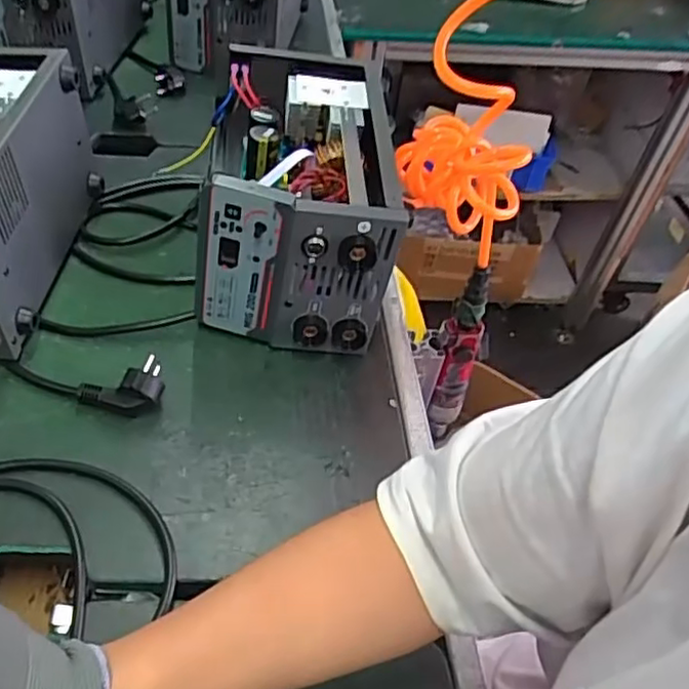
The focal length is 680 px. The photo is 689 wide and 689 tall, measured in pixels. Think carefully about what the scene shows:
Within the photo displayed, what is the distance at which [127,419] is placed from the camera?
21.96 inches

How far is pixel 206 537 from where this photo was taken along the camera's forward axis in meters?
0.50

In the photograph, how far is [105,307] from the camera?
667 mm

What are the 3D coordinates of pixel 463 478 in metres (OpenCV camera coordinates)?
(0.062, 0.072, 0.366)

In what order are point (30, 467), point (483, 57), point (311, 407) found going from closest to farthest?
point (30, 467)
point (311, 407)
point (483, 57)

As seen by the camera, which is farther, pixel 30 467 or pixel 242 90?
pixel 242 90

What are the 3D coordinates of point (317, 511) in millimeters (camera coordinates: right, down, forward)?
(-23, 133, 532)

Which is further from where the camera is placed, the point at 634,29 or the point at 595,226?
the point at 595,226

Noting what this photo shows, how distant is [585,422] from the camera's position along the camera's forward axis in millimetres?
298

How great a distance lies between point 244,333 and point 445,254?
1.10m

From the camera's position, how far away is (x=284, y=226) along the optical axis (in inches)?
21.52

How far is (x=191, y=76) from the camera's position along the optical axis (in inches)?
40.66

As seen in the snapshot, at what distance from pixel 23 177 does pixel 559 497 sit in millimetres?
517

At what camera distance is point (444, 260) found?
1684mm

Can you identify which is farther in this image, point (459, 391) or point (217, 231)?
point (459, 391)

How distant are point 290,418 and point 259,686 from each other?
28.3 cm

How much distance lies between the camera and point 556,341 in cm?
188.2

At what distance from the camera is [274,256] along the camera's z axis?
568mm

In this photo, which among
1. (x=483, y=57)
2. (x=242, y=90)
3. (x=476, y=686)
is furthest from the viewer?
(x=483, y=57)

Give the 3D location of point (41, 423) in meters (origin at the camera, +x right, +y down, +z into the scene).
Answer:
(-0.259, 0.068, 0.549)

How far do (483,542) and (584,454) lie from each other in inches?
3.17

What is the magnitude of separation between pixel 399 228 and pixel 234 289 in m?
0.15

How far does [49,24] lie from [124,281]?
0.41 m
